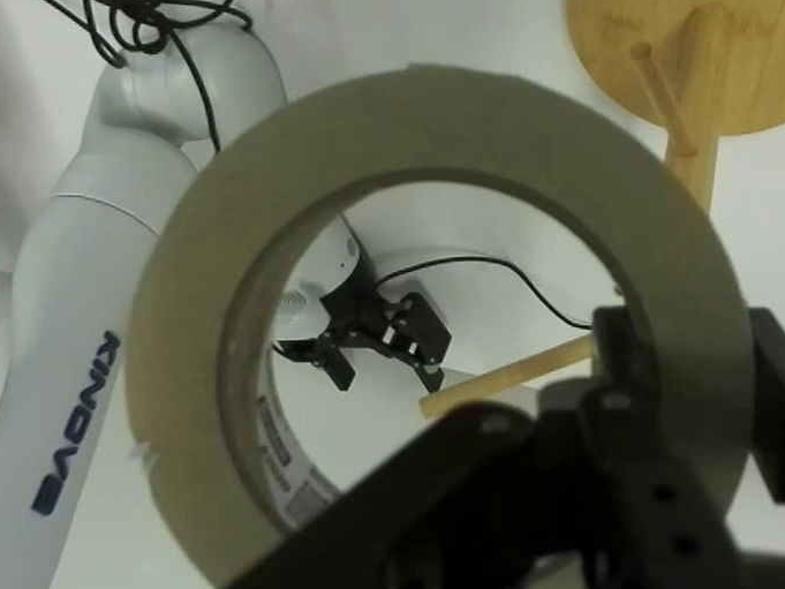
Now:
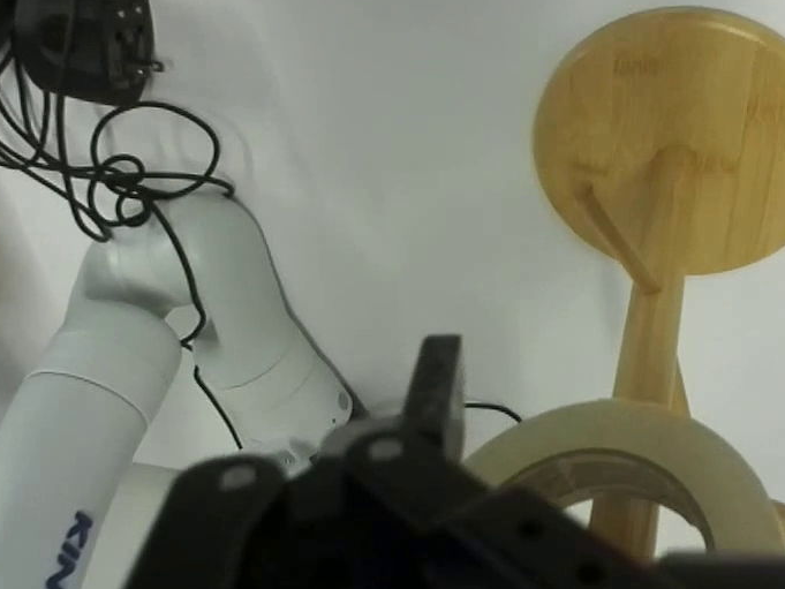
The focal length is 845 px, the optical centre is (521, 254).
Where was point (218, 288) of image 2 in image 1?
[235, 123]
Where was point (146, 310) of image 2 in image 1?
[164, 140]
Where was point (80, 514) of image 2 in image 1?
[108, 334]
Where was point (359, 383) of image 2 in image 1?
[365, 232]
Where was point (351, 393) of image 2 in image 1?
[357, 241]
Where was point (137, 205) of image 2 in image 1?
[153, 32]
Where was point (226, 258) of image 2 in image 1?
[242, 94]
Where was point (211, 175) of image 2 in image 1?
[230, 5]
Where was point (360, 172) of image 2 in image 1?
[385, 12]
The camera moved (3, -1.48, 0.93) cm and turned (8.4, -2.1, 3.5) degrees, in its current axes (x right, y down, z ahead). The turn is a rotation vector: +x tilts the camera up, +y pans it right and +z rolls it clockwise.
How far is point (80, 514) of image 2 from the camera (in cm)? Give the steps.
Match in image 1: (108, 334)
Lens distortion: small
Corrected for the turn = (108, 334) rotated by (-8.4, 2.1, -3.5) degrees = (145, 484)
Parallax in x = 145 − 80 = 65 px
Pixels from centre = 145 − 521 = -376 px
Depth = (focal length × move right − pixels from centre × move ahead) ÷ parallax = (845 × 3 − (-376) × 0.93) ÷ 65 = (2535 − (-349.68)) ÷ 65 = 2884.68 ÷ 65 = 44.4 cm
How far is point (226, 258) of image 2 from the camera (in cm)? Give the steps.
Match in image 1: (242, 94)
Lens distortion: small
Corrected for the turn = (242, 94) rotated by (-8.4, 2.1, -3.5) degrees = (275, 237)
Parallax in x = 275 − 226 = 49 px
Pixels from centre = 275 − 521 = -246 px
Depth = (focal length × move right − pixels from centre × move ahead) ÷ parallax = (845 × 3 − (-246) × 0.93) ÷ 49 = (2535 − (-228.78)) ÷ 49 = 2763.78 ÷ 49 = 56.4 cm
